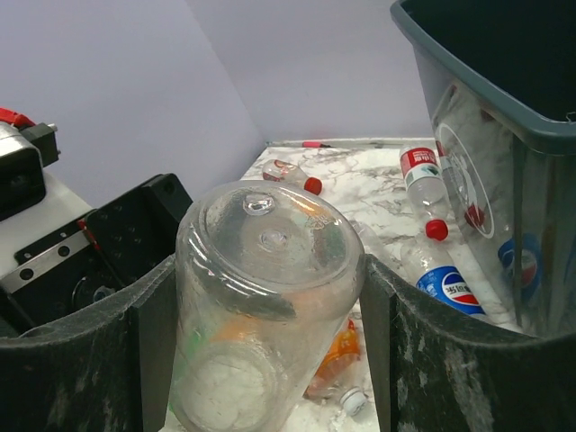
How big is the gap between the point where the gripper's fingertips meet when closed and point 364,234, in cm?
50.7

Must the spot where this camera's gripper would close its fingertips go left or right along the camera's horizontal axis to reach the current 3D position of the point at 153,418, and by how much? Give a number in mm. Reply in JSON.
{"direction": "left", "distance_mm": 36}

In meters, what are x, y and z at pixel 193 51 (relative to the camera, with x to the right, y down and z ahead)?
(-0.234, -0.403, 0.846)

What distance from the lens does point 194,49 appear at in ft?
2.77

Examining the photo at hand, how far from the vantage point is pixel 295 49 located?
2.528ft

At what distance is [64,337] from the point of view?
7.0 centimetres

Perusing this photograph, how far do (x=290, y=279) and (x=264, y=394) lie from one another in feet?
0.18

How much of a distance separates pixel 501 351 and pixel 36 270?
209 millimetres

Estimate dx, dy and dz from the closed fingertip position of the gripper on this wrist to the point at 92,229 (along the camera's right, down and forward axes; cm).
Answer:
(-10.6, -1.3, 4.7)

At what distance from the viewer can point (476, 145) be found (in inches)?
11.20

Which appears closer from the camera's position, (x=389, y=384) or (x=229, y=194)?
(x=389, y=384)

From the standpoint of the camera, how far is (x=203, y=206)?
0.422ft

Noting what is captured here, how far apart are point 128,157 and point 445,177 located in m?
0.63

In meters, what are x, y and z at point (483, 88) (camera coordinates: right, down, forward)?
(0.121, -0.081, 0.219)

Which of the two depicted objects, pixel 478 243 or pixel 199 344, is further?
pixel 478 243

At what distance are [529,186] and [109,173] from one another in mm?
733

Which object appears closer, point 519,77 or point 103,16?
point 519,77

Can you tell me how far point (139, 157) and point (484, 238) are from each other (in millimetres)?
686

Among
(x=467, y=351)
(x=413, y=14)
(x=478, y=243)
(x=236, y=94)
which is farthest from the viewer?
(x=236, y=94)

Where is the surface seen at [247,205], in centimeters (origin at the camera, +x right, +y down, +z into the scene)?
(-1.7, -0.5, 13.8)

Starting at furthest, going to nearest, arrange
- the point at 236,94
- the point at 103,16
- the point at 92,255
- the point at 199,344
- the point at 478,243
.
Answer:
the point at 236,94, the point at 103,16, the point at 478,243, the point at 92,255, the point at 199,344

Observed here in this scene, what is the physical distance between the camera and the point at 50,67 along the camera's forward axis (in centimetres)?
62.3

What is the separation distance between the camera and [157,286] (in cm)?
11.2

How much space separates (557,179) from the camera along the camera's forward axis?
198 mm

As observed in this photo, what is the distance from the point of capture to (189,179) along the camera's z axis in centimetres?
88.0

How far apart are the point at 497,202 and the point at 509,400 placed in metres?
0.28

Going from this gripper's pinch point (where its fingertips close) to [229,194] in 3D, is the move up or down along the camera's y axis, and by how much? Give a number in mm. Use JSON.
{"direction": "up", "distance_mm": 29}
